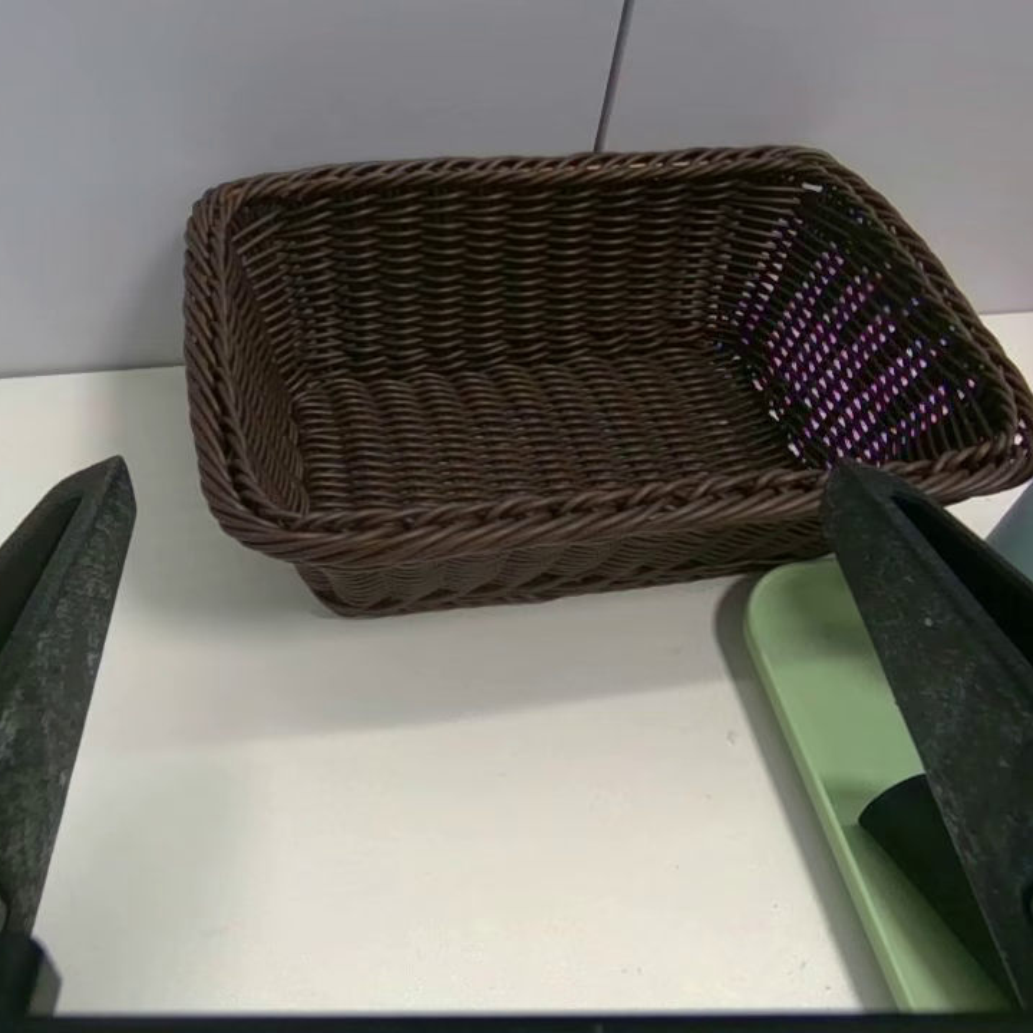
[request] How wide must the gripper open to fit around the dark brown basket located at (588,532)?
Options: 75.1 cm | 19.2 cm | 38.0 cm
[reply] 19.2 cm
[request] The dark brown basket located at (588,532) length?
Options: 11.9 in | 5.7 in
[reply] 11.9 in
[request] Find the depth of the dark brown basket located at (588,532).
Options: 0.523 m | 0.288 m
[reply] 0.288 m
